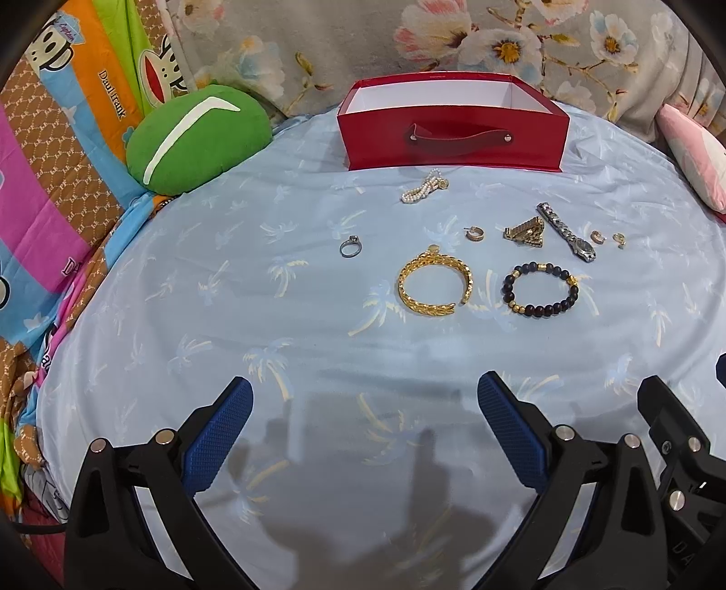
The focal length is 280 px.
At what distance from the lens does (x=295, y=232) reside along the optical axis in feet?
0.977

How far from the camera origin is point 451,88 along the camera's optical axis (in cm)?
43.0

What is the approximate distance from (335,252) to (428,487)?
0.686 ft

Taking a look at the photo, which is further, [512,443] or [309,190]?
[309,190]

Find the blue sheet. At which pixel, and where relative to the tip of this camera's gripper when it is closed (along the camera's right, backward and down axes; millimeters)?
(282, 345), offset (-61, -71, 3)

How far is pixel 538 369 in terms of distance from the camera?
0.153 meters

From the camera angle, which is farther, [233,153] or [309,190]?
[233,153]

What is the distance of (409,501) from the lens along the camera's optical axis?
0.120 metres

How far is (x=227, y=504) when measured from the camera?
4.97 inches

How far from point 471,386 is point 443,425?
3.0 centimetres

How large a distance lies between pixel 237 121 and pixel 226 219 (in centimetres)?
33.5

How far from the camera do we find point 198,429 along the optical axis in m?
0.071

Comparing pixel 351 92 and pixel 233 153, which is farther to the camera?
pixel 233 153

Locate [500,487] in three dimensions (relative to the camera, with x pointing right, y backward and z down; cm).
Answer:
(7.6, -11.3, 10.6)

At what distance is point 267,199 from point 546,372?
382mm

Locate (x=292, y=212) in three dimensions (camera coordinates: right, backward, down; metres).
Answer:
(-0.088, -0.329, -0.102)

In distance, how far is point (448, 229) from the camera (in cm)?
25.7

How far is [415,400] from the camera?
0.159 metres
